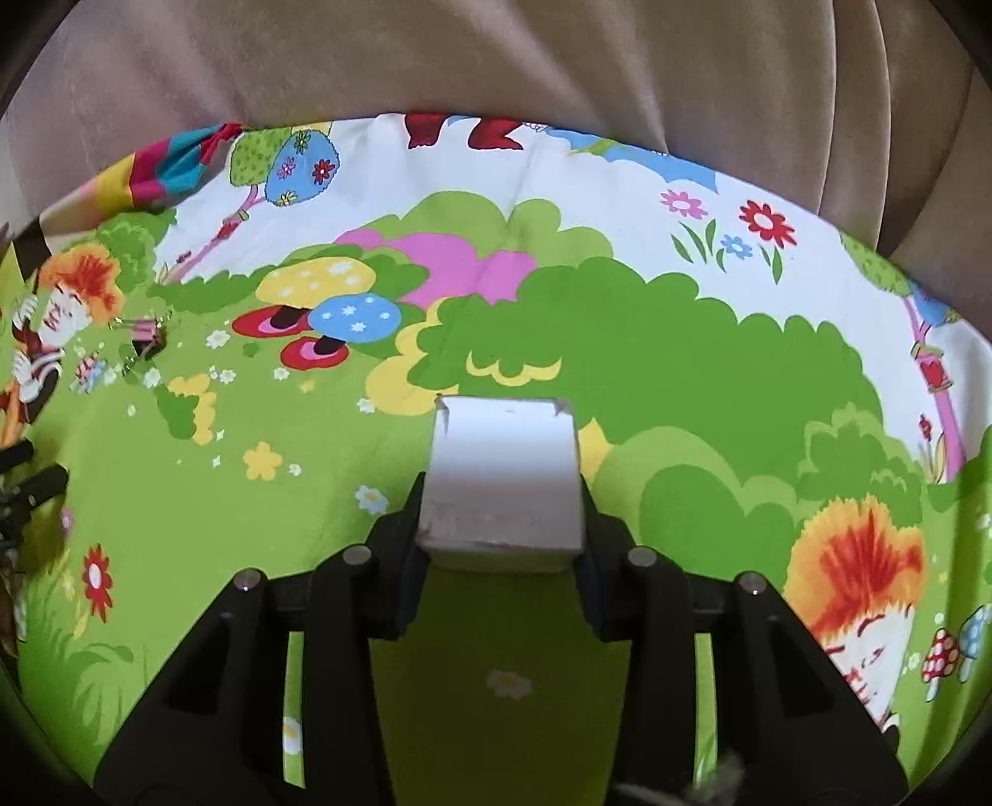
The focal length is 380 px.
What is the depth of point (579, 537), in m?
0.08
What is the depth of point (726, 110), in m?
0.16
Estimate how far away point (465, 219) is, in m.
0.23
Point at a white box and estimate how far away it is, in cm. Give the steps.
Pixel: (501, 504)
Endpoints: (425, 481), (580, 488)
Span in pixels = √((580 − 425)² + (488 − 481)²) = 155 px
Real span ≈ 3.8 cm
Distance from the camera = focal length × real span ÷ span in pixels = 380 × 3.8 ÷ 155 = 9.3 cm
